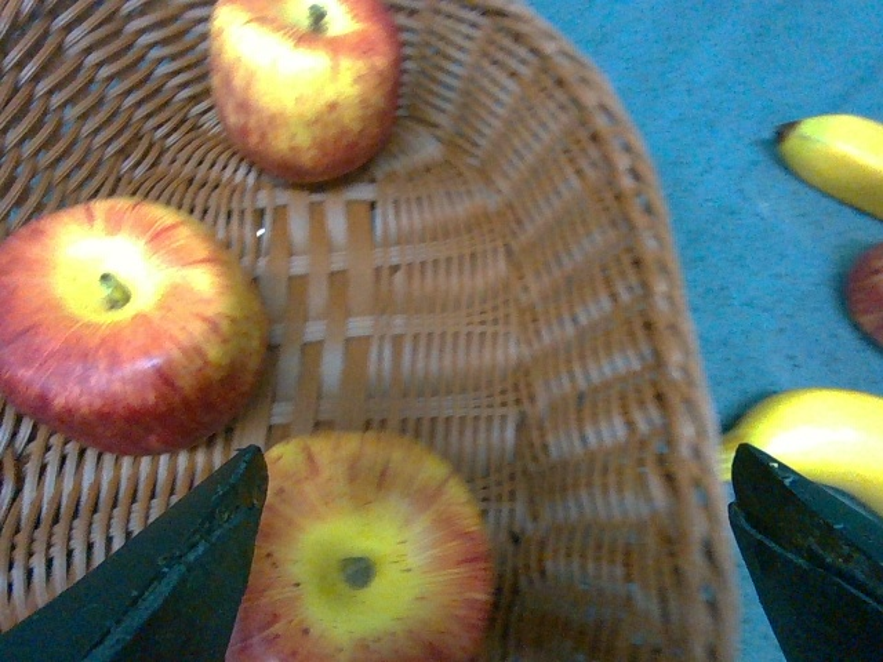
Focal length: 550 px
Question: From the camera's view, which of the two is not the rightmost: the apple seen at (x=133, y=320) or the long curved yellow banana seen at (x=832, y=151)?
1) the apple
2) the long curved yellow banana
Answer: 1

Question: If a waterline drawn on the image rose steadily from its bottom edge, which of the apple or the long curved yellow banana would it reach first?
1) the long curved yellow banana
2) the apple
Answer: 2

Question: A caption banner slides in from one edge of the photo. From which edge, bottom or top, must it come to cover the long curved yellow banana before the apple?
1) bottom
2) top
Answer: 2

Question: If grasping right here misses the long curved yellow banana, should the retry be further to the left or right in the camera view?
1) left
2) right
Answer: 2

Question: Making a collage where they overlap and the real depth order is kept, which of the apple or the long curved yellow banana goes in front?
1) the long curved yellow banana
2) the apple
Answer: 2

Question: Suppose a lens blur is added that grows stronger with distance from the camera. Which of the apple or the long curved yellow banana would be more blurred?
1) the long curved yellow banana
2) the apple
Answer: 1

